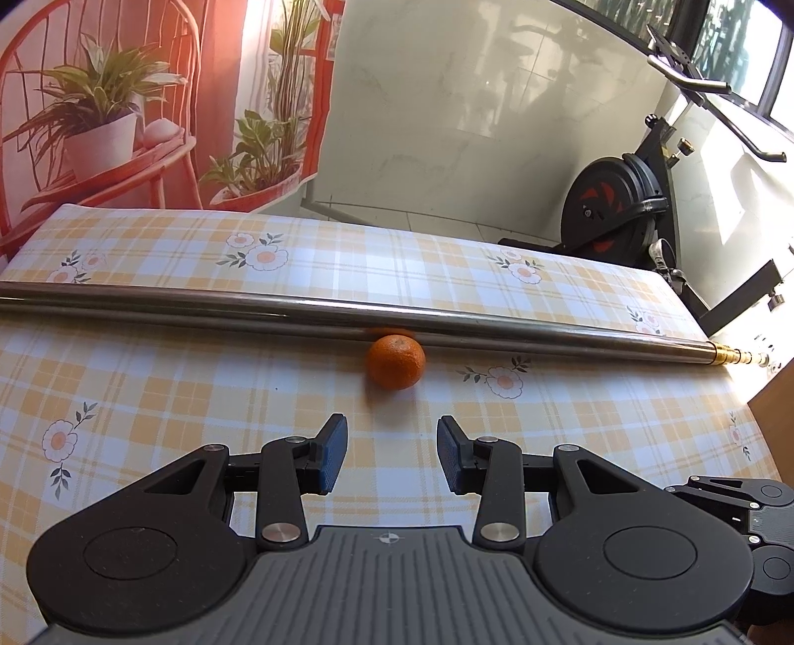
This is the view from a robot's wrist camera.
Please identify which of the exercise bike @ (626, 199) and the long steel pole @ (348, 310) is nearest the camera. The long steel pole.
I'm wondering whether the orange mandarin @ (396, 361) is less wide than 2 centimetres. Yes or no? No.
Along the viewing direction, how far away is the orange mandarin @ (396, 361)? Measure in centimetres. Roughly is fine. ~23 centimetres.
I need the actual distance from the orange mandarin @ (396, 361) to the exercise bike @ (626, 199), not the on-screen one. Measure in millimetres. ~1118 millimetres.
